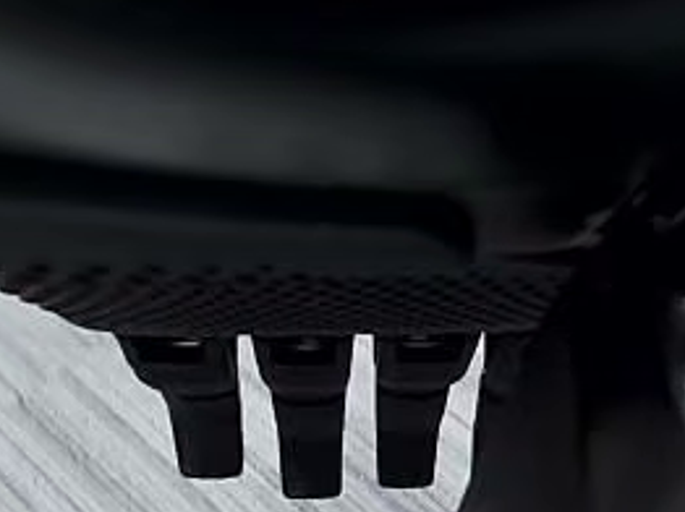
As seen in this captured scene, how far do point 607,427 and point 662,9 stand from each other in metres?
0.03

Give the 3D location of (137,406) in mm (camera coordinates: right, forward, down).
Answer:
(-173, 657, 126)

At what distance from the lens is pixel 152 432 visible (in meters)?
0.64

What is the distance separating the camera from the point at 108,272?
0.08 m

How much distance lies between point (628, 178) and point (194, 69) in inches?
1.28

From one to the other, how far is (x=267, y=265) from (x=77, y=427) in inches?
24.85

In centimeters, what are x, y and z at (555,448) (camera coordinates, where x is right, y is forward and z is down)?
(1.8, 6.6, 1.6)

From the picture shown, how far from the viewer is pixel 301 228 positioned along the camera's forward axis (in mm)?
71

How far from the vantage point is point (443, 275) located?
7.7 cm

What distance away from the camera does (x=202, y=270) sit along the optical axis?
0.08 meters

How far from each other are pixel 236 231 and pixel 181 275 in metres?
0.01

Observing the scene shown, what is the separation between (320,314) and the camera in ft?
0.30

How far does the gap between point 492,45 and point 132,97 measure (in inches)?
1.05

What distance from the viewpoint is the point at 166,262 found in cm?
7.9

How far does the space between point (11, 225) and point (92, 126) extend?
0.01 metres

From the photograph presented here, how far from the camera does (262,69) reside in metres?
0.06

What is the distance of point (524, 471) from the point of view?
0.230ft

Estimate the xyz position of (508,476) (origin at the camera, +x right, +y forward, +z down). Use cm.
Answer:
(1.6, 7.2, 2.1)
